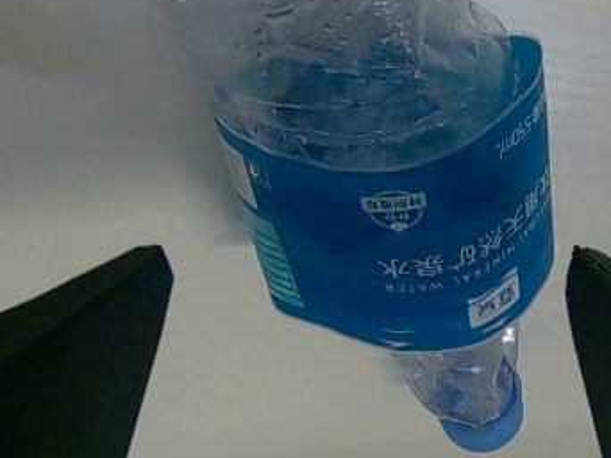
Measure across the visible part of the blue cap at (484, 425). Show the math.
Real span ≈ 2.8 cm
Edge pixels: (456, 443), (523, 401)
Span in the image = √((523 - 456)² + (443 - 401)²) = 79 px
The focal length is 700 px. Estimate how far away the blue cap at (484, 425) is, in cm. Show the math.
Distance from the camera = focal length · real span / span in the image = 700 · 2.8 / 79 = 24.8 cm
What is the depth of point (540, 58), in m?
0.156
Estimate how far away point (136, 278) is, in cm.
13.2
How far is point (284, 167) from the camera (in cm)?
14.8
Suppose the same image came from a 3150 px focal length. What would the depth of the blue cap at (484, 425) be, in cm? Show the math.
Distance from the camera = focal length · real span / span in the image = 3150 · 2.8 / 79 = 111.6 cm
